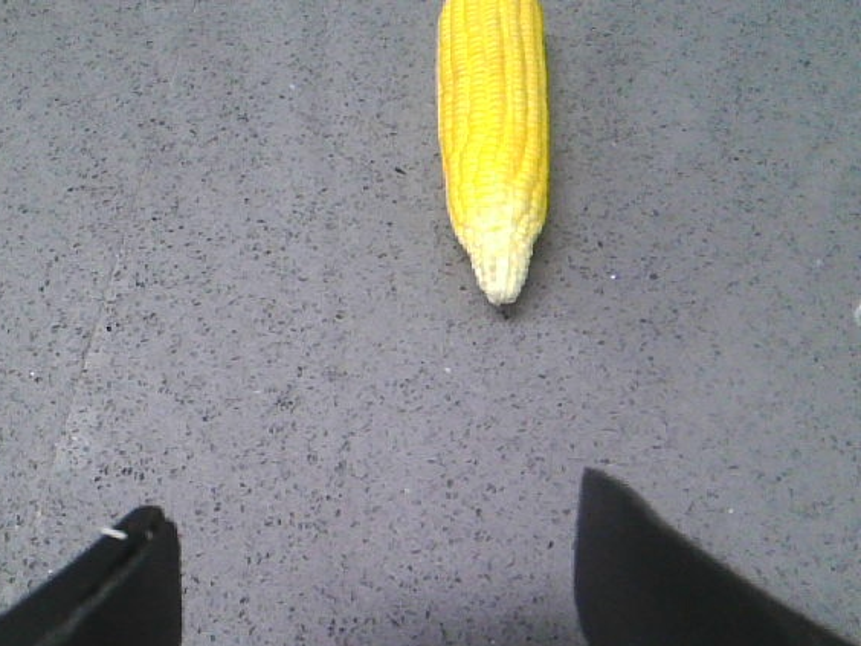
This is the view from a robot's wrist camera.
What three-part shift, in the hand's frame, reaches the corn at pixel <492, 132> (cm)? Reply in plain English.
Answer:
In the end effector's own frame, reaching the corn at pixel <492, 132> takes a move of 4.7 centimetres right, 4.5 centimetres up and 22.9 centimetres forward.
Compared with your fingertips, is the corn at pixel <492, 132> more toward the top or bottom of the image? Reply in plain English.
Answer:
The corn at pixel <492, 132> is closer to the top edge than the fingertips.
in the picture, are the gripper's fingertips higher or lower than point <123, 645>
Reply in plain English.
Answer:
The gripper's fingertips are higher in the picture.
